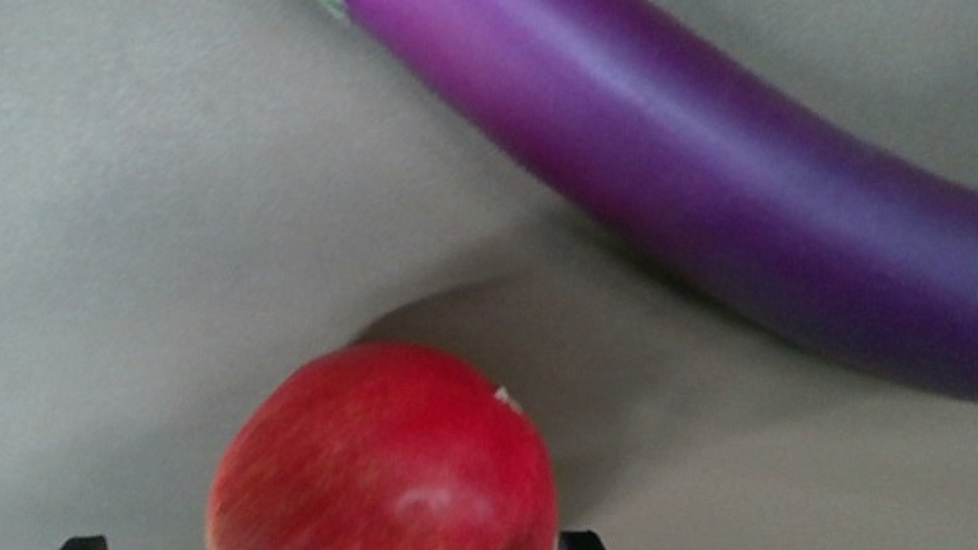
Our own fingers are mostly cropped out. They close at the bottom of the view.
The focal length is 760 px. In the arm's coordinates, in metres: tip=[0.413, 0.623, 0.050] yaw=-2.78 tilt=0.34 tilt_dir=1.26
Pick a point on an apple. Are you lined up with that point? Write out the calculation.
Apple: pixel (385, 525)
Where the gripper would land: (335, 547)
Gap right in the image: about 0.014 m
Gap up in the image: about 0.018 m
Image right, in the arm's axes = (cos(yaw), sin(yaw)) = (cos(-2.78), sin(-2.78)) = (-0.935, -0.354)
Image up, in the arm's axes = (-sin(yaw), cos(yaw)) = (0.354, -0.935)
Move = gap right * image right + gap up * image up = 0.014 * (-0.935, -0.354) + 0.018 * (0.354, -0.935) = (-0.007, -0.022) m
Target = tip + move = (0.413, 0.623) + (-0.007, -0.022) = (0.406, 0.601) m
Distance to move = sqrt((-0.007)^2 + (-0.022)^2) = 0.023 m
Lined up (within 0.02 m)? 0.023 >= 0.02, so no
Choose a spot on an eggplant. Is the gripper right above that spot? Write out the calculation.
Eggplant: pixel (654, 128)
Where the gripper would land: (335, 547)
Gap right in the image: about 0.057 m
Gap up in the image: about 0.089 m
Image right, in the arm's axes = (cos(yaw), sin(yaw)) = (cos(-2.78), sin(-2.78)) = (-0.935, -0.354)
Image up, in the arm's axes = (-sin(yaw), cos(yaw)) = (0.354, -0.935)
Move = gap right * image right + gap up * image up = 0.057 * (-0.935, -0.354) + 0.089 * (0.354, -0.935) = (-0.022, -0.103) m
Target = tip + move = (0.413, 0.623) + (-0.022, -0.103) = (0.391, 0.520) m
Distance to move = sqrt((-0.022)^2 + (-0.103)^2) = 0.105 m
Lined up (within 0.02 m)? 0.105 >= 0.02, so no
